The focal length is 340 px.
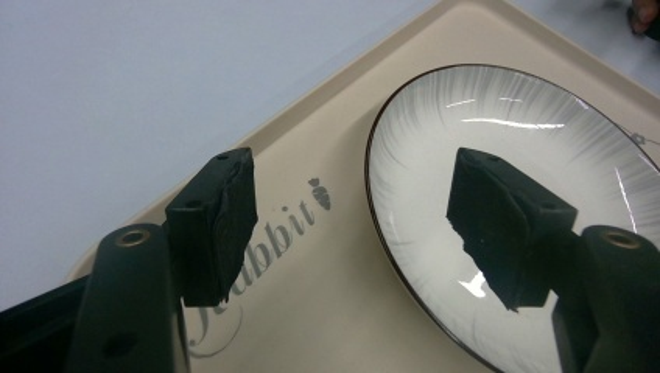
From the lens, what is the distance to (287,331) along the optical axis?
0.153 m

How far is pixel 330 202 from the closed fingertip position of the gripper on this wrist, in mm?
82

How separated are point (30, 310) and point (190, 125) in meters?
0.152

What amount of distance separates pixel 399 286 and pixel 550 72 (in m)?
0.236

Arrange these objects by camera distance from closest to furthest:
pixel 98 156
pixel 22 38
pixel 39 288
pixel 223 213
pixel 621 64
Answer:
pixel 223 213 < pixel 39 288 < pixel 98 156 < pixel 22 38 < pixel 621 64

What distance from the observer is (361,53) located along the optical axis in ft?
0.773

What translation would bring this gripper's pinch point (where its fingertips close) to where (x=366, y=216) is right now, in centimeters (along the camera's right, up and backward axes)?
(1.5, -2.1, -8.0)

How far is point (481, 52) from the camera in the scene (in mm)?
279

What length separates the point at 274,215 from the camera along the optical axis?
17.9cm

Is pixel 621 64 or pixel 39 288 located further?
pixel 621 64

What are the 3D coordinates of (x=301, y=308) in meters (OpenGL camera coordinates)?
(-0.014, -0.057, -0.159)

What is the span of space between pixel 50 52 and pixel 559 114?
32.2cm

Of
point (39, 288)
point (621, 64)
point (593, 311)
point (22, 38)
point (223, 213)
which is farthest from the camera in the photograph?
point (621, 64)

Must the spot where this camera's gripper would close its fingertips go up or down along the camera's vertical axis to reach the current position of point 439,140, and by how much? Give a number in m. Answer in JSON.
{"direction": "up", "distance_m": 0.025}

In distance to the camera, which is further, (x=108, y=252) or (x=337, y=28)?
(x=337, y=28)

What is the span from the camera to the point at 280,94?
22.2 centimetres

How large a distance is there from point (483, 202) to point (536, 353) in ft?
0.377

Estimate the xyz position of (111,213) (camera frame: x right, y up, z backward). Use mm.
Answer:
(-109, -13, -167)

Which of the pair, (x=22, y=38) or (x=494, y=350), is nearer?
(x=494, y=350)

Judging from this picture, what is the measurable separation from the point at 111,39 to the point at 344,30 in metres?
0.163

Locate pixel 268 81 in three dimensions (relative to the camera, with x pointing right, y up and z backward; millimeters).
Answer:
(-41, 70, -225)

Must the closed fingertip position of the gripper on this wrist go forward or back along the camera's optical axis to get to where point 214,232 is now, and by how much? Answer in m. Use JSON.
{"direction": "back", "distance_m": 0.032}

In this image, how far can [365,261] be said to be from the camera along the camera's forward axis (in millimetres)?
176

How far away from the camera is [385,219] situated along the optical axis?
17.6cm

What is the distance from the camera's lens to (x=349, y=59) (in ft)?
0.817

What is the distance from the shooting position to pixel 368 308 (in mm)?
165

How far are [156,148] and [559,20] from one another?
1.236 feet
